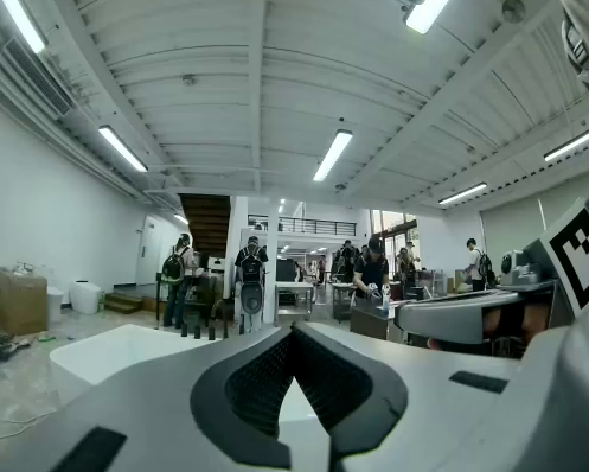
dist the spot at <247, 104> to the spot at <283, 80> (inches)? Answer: 21.7
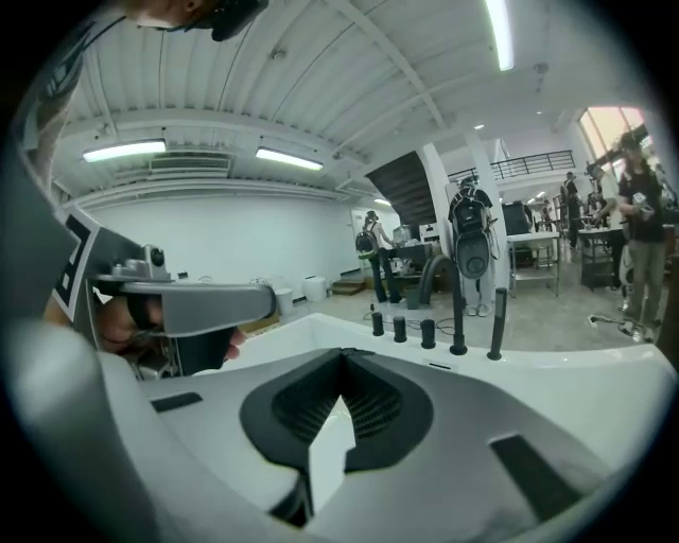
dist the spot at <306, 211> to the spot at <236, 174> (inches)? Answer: 70.9
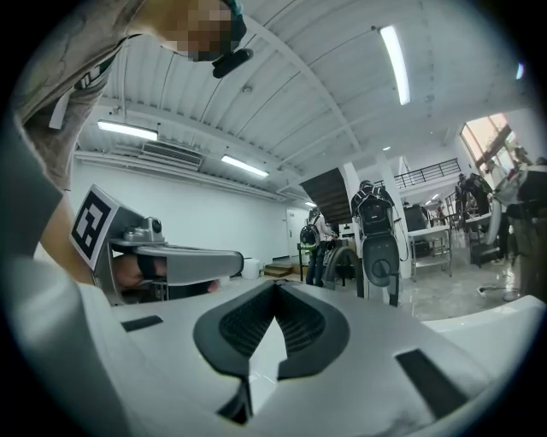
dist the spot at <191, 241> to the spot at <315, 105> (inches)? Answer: 145.8
